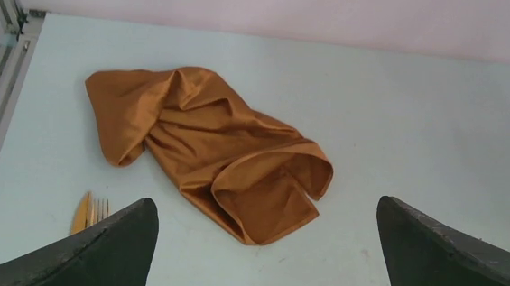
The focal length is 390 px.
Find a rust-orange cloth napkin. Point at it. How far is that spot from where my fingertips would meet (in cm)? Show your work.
Where the fingertips would meet: at (264, 205), depth ≈ 14.9 cm
Rust-orange cloth napkin: at (243, 166), depth ≈ 54.6 cm
Forward = object depth - fingertip depth = 54.6 - 14.9 = 39.7 cm
Right of the fingertips ≈ -3.4 cm
Down from the fingertips ≈ -0.8 cm
Distance = sqrt(forward^2 + right^2 + down^2) = sqrt(39.7^2 + (-3.4)^2 + (-0.8)^2) = 39.9 cm
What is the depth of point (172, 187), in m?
0.543
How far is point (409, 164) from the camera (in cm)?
65.6
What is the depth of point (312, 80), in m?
0.716
